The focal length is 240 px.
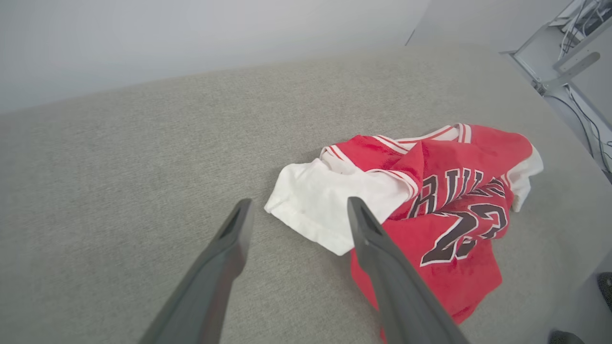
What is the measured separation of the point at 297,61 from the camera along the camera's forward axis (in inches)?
15.21

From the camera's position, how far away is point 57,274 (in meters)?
0.195

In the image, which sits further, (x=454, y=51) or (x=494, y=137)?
(x=454, y=51)

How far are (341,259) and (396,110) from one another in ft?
0.787

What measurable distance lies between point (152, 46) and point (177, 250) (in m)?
0.333

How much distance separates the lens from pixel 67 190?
231 mm

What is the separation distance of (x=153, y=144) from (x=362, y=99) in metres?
0.289

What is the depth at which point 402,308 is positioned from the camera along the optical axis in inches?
2.36

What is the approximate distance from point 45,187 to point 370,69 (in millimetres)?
464

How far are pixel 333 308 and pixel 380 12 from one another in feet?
1.977

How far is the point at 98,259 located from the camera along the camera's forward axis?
0.207 metres

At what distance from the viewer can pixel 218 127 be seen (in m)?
0.294

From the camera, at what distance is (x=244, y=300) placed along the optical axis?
213mm

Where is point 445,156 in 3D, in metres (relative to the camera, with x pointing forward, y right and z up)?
(0.251, 0.151, 0.010)

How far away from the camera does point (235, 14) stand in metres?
0.387

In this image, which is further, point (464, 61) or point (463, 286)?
point (464, 61)

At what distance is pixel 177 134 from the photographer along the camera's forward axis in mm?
281

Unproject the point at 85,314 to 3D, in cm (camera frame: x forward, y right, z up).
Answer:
(18.6, -18.6, -12.6)

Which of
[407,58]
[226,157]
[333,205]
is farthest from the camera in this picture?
[407,58]

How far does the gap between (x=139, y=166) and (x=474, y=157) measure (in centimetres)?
37.1

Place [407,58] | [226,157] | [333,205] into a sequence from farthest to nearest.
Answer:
[407,58]
[226,157]
[333,205]

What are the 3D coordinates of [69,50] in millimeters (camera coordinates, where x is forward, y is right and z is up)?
(313, -335, 165)
